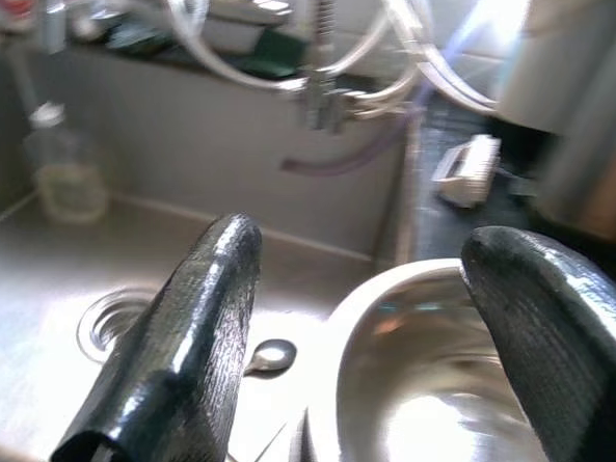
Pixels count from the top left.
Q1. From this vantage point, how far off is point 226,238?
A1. 8 centimetres.

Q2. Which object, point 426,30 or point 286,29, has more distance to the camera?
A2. Point 286,29.

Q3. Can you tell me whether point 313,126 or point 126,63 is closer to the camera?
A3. Point 313,126.

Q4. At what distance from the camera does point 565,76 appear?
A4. 33 centimetres.

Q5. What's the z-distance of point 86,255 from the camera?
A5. 57 centimetres.

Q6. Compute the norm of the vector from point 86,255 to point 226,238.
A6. 57 centimetres.

